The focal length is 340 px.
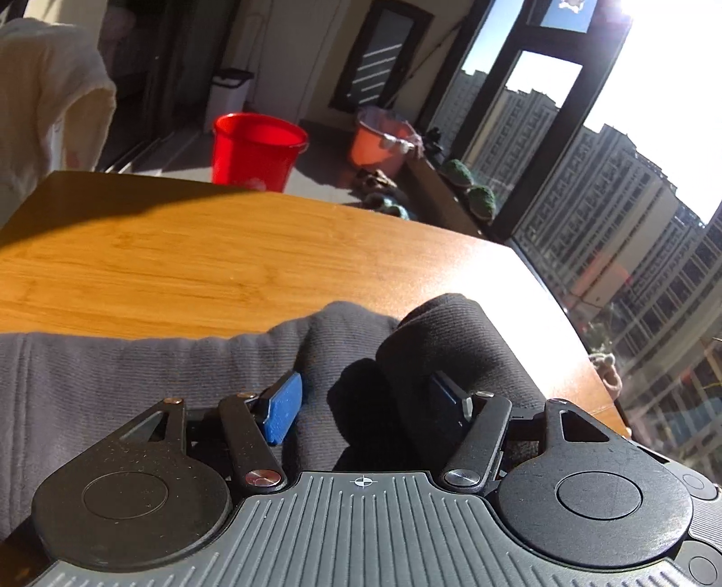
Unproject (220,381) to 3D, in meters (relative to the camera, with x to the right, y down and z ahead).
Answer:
(-0.072, 0.042, 0.157)

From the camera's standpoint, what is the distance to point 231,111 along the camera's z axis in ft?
5.076

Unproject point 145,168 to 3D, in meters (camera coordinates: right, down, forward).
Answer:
(-0.914, -0.549, 1.135)

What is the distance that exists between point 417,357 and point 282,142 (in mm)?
1193

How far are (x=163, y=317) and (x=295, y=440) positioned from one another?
0.106 meters

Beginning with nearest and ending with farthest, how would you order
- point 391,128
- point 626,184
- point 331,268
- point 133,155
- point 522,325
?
1. point 331,268
2. point 522,325
3. point 626,184
4. point 133,155
5. point 391,128

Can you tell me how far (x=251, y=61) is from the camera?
166.9 centimetres

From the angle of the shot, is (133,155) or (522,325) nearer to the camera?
(522,325)

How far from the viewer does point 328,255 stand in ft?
0.917

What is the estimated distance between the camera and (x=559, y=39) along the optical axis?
965 mm

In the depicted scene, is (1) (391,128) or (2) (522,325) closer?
(2) (522,325)

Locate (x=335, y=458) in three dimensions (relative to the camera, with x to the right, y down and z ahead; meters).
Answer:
(-0.012, 0.072, 0.141)

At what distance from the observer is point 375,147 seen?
174.4cm

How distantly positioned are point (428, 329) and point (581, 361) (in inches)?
10.48

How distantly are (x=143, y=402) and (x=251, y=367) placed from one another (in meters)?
0.061

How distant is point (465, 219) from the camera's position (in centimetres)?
143.1

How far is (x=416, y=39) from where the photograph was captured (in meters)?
1.764

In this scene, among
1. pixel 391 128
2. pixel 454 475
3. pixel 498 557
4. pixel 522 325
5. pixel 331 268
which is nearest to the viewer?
pixel 498 557

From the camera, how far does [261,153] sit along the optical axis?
38.09 inches

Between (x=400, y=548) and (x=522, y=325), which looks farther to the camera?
(x=522, y=325)

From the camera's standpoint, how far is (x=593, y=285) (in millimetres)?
953

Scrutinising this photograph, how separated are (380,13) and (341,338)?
236.7 centimetres

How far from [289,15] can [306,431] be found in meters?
2.305
